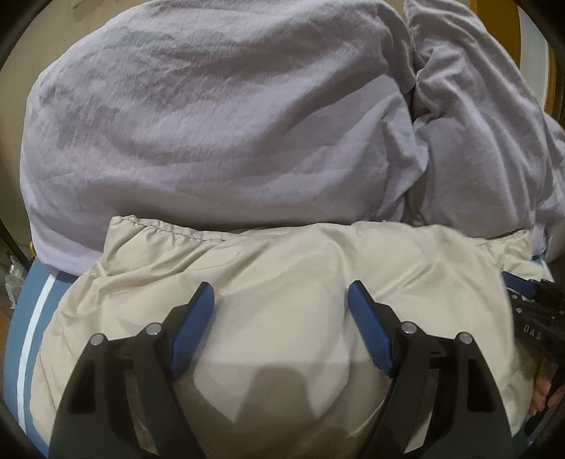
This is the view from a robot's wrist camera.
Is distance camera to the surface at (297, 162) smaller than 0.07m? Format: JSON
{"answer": false}

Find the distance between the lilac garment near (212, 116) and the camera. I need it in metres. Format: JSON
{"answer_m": 0.133}

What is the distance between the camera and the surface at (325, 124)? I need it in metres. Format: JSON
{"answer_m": 0.158}

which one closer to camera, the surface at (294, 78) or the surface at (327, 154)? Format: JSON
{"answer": "surface at (294, 78)"}

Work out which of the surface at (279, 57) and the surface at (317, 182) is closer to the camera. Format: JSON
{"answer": "surface at (279, 57)"}

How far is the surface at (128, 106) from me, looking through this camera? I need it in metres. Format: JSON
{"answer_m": 0.118}

